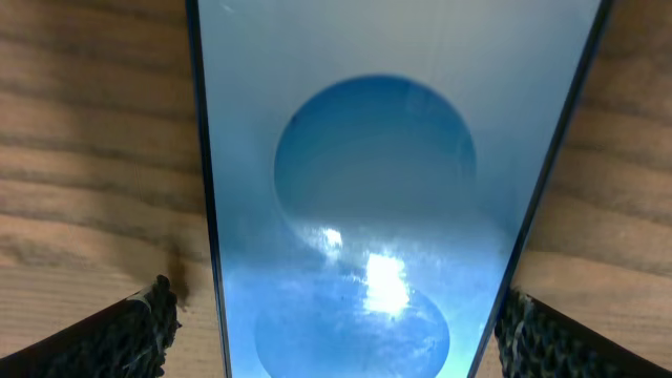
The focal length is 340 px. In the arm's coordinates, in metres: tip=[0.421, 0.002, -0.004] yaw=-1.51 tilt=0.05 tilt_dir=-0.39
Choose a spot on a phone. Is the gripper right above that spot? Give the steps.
Phone: pixel (383, 104)
Where the gripper would land: (335, 310)
Offset right in the picture ≈ 0.010 m
Offset up in the picture ≈ 0.058 m
Picture right, in the arm's axes = (cos(yaw), sin(yaw)) = (cos(-1.51), sin(-1.51)) = (0.061, -0.998)
Picture up, in the arm's axes = (-sin(yaw), cos(yaw)) = (0.998, 0.061)
Move = offset right * picture right + offset up * picture up = 0.010 * (0.061, -0.998) + 0.058 * (0.998, 0.061) = (0.058, -0.006) m
Target = tip + move = (0.421, 0.002) + (0.058, -0.006) = (0.479, -0.004) m
Length of the move = sqrt(0.058^2 + (-0.006)^2) = 0.058 m
Lined up (within 0.02 m)? 0.058 >= 0.02, so no
